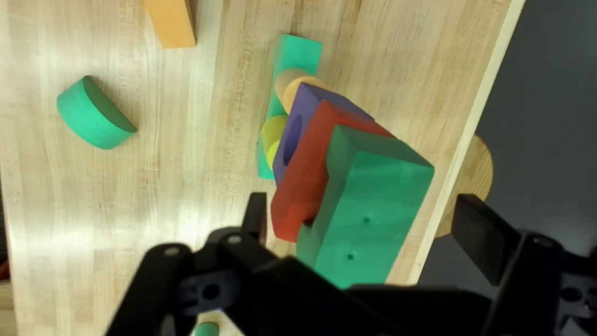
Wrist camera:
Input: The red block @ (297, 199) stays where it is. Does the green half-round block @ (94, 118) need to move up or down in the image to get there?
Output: Down.
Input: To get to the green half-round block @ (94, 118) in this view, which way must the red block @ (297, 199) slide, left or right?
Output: Left.
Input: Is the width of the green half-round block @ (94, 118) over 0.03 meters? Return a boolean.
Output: True
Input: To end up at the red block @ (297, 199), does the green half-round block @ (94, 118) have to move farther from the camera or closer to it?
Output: Closer.
